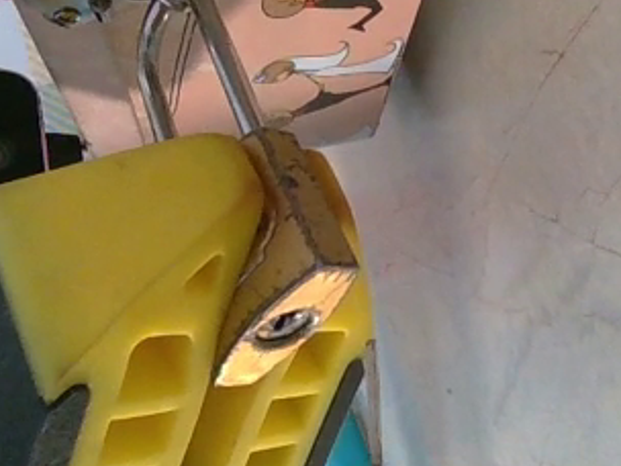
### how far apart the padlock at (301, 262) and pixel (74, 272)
1.2 inches

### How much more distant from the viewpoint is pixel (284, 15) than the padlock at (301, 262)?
2.9 inches

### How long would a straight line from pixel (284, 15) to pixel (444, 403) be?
7.4 inches

